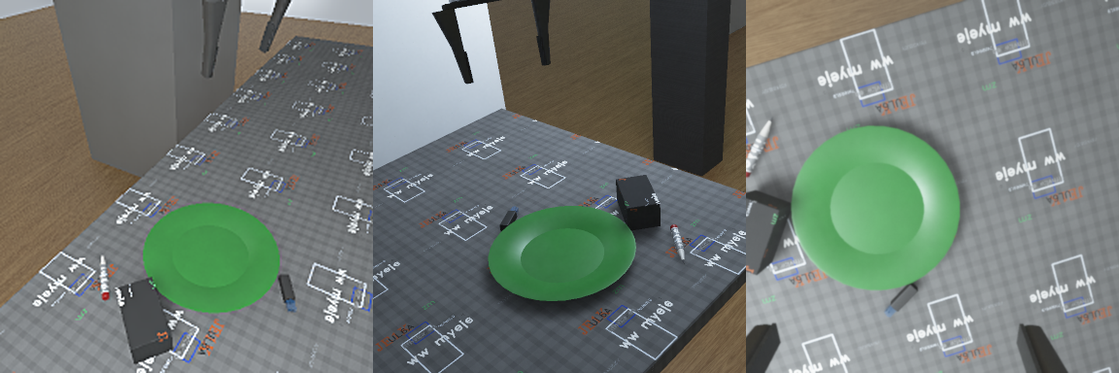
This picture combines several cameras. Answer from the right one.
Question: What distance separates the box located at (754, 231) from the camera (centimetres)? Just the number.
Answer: 36.6

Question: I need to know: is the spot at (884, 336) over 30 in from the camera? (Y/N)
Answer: N

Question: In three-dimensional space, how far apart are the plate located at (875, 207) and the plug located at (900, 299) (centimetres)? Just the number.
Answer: 13.3

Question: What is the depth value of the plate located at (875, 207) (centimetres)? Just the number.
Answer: 41.3

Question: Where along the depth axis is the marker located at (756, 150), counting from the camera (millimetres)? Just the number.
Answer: 387

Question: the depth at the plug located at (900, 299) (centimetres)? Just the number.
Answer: 42.2

